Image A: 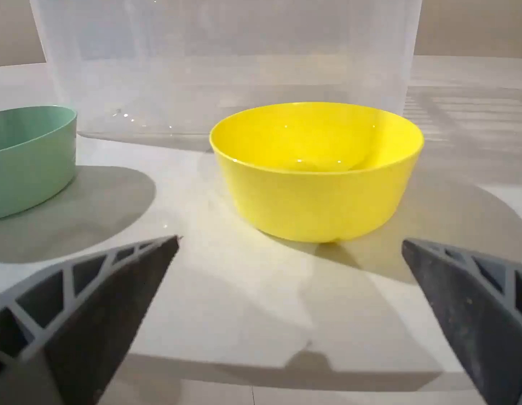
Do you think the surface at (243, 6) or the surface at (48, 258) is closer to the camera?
the surface at (48, 258)
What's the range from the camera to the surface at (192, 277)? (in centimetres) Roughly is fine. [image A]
17 centimeters
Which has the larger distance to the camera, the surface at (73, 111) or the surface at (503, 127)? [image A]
the surface at (503, 127)
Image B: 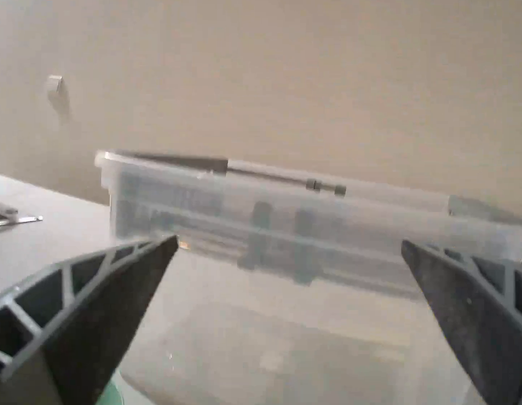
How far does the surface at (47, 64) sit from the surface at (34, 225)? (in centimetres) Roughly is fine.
103 centimeters
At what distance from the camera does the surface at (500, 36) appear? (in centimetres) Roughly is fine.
95 centimeters
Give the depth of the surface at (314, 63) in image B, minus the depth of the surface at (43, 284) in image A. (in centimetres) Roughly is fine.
106 centimeters
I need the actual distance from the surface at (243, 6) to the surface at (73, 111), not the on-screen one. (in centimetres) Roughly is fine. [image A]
15 centimeters
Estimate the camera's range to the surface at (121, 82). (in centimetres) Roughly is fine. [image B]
137 centimeters
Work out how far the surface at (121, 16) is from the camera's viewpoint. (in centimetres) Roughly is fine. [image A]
28 centimeters
